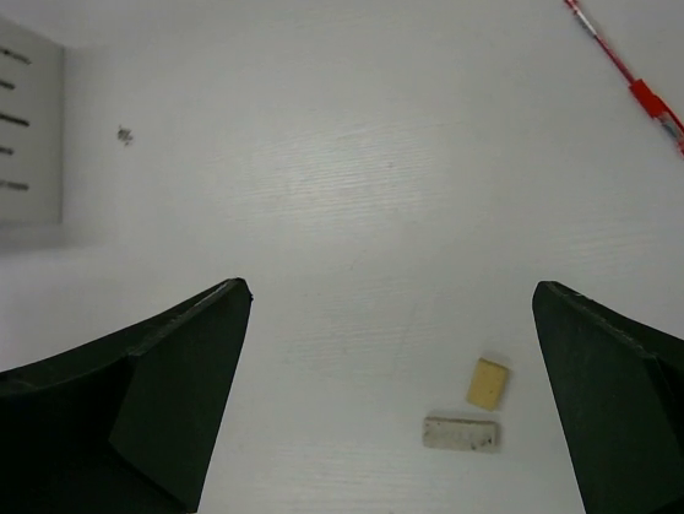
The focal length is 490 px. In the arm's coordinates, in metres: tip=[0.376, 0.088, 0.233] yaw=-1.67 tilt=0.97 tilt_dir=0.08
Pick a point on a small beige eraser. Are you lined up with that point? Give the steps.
Small beige eraser: pixel (488, 379)
Where the gripper would land if it went straight down: (470, 277)
Error right in the image ≈ 0.012 m
Error up in the image ≈ -0.074 m
Image right, in the arm's axes = (cos(yaw), sin(yaw)) = (cos(-1.67), sin(-1.67)) = (-0.099, -0.995)
Image up, in the arm's axes = (-sin(yaw), cos(yaw)) = (0.995, -0.099)
Move = error right · image right + error up · image up = 0.012 · (-0.099, -0.995) + (-0.074) · (0.995, -0.099) = (-0.075, -0.005) m
Target = tip + move = (0.376, 0.088) + (-0.075, -0.005) = (0.301, 0.083) m
Distance to move = √((-0.075)² + (-0.005)²) = 0.075 m
Lined up (within 0.02 m)? 0.075 ≥ 0.02, so no
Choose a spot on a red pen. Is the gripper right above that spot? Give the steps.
Red pen: pixel (646, 97)
Where the gripper would land if it went straight down: (470, 277)
Error right in the image ≈ 0.128 m
Error up in the image ≈ 0.127 m
Image right, in the arm's axes = (cos(yaw), sin(yaw)) = (cos(-1.67), sin(-1.67)) = (-0.099, -0.995)
Image up, in the arm's axes = (-sin(yaw), cos(yaw)) = (0.995, -0.099)
Move = error right · image right + error up · image up = 0.128 · (-0.099, -0.995) + 0.127 · (0.995, -0.099) = (0.114, -0.140) m
Target = tip + move = (0.376, 0.088) + (0.114, -0.140) = (0.490, -0.052) m
Distance to move = √(0.114² + (-0.140)²) = 0.181 m
Lined up (within 0.02 m)? 0.181 ≥ 0.02, so no
